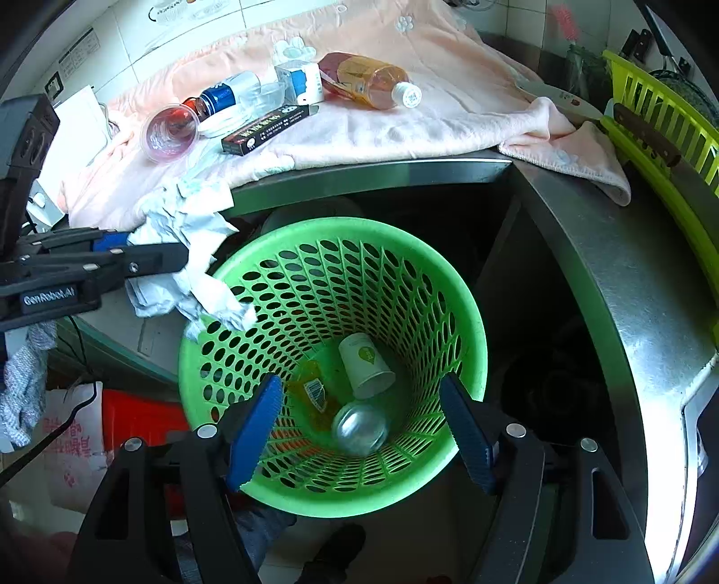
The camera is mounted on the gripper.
> Let me check the distance from the surface at (465,102) to the surface at (192,129). In inches, please.
about 15.7 inches
> Let me check the distance from the surface at (293,254) to the surface at (464,327). In inches, please.
about 7.6 inches
> Let me check the distance from the surface at (155,172) to the surface at (143,369). In inches, please.
about 23.5 inches
> In this picture, how far from the camera is the surface at (465,102)? In inches, please.
about 11.3 inches
> Let me know the depth of the surface at (143,369). In inches, please.
about 23.9 inches
> what depth is the surface at (237,479) at
In inches, please.
about 2.6 inches
